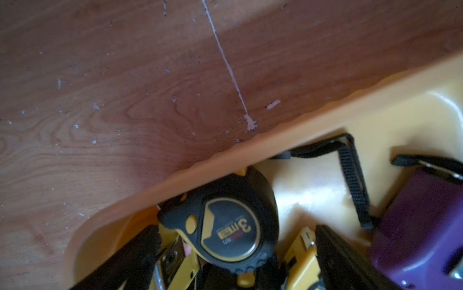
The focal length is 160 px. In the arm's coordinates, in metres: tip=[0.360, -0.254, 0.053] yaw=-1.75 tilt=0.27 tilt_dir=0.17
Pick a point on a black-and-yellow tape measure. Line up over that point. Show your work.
Black-and-yellow tape measure: at (232, 225)
Spot straight below the gripper: (233, 233)
Gap right in the picture ≈ 0.001 m
Gap up in the picture ≈ 0.008 m
Picture right, in the arm's axes = (cos(yaw), sin(yaw)) = (cos(-1.75), sin(-1.75)) = (-0.178, -0.984)
Picture up, in the arm's axes = (-sin(yaw), cos(yaw)) = (0.984, -0.178)
Move = gap right × picture right + gap up × picture up = 0.001 × (-0.178, -0.984) + 0.008 × (0.984, -0.178) = (0.008, -0.002) m
New position = tip + move = (0.360, -0.254) + (0.008, -0.002) = (0.368, -0.256) m
Distance to move = √(0.008² + (-0.002)²) = 0.008 m
Lined up already (within 0.02 m)? 0.008 < 0.02, so yes
